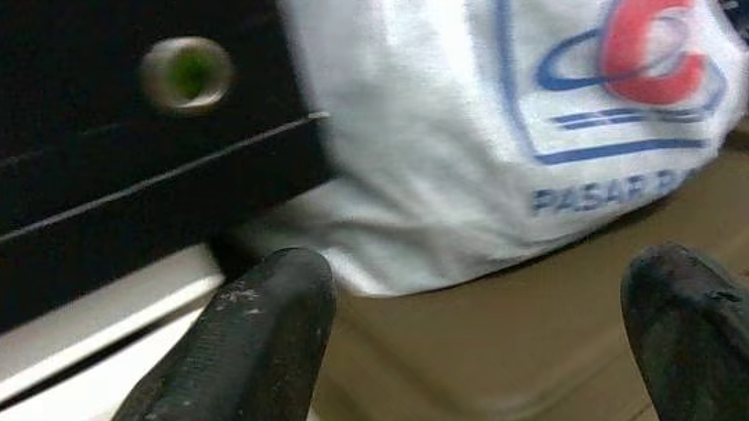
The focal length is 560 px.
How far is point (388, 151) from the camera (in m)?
0.253
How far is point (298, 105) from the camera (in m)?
0.232
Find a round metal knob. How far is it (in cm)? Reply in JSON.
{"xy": [183, 71], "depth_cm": 19.8}
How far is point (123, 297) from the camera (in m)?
0.225
